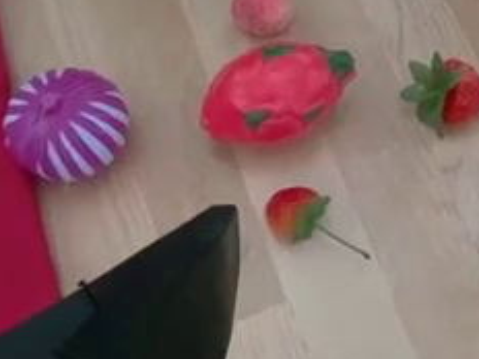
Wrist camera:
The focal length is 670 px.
The purple-white striped ball at (69, 120) is roughly 5.4 cm across.
From the viewpoint of this photo, the pink ball at (261, 3) is 34.9 cm away.
The direct distance between the purple-white striped ball at (69, 120) and the pink ball at (261, 3) works out to 11.3 cm.
